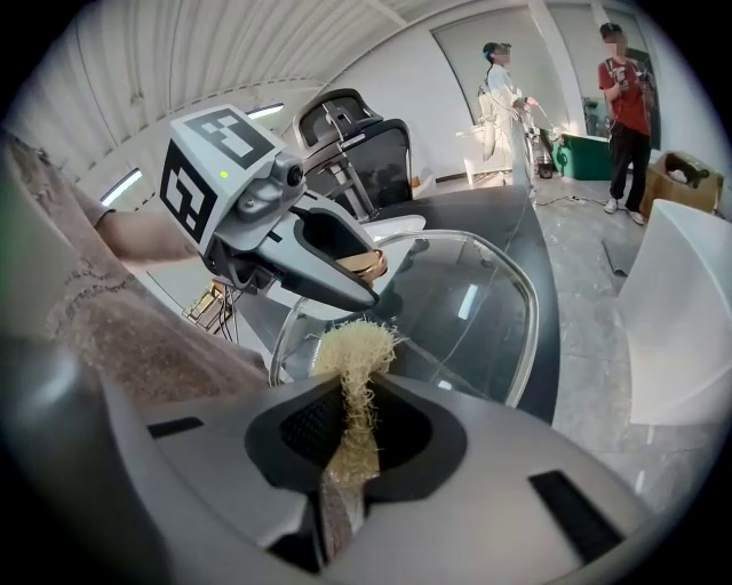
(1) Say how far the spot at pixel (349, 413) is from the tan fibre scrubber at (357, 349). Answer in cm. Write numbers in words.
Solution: four centimetres
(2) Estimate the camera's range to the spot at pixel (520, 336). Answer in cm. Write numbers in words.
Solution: ten centimetres
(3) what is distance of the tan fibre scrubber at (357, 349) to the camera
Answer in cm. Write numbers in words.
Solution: ten centimetres
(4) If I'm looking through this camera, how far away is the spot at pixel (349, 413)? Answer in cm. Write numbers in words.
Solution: eight centimetres
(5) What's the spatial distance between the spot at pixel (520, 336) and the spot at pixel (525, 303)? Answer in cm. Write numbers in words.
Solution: three centimetres
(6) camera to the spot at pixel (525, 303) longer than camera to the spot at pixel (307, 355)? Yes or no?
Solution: no
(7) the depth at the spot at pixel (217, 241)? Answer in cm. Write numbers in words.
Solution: nine centimetres
